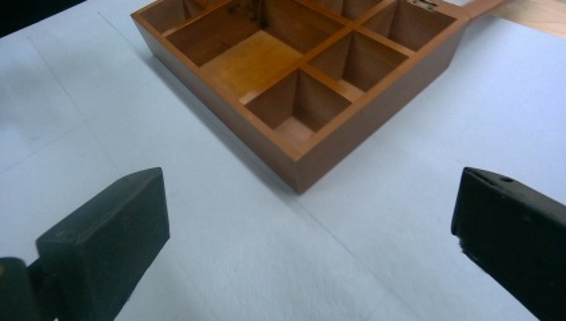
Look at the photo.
In this image, the depth of the point at (x=75, y=54) is roughly 36.0 centimeters.
The point at (x=175, y=119) sits 28.1 centimeters from the camera.
The depth of the box near (x=301, y=67) is 22.4 centimeters.
The estimated depth of the point at (x=82, y=202) from the camera is 24.3 centimeters.
From the viewpoint of this photo, the point at (x=88, y=142) is 27.9 centimeters away.
Seen from the camera, the point at (x=491, y=55) lies at a depth of 27.9 centimeters.
The distance from the camera to the point at (x=178, y=133) is 27.2 centimeters.
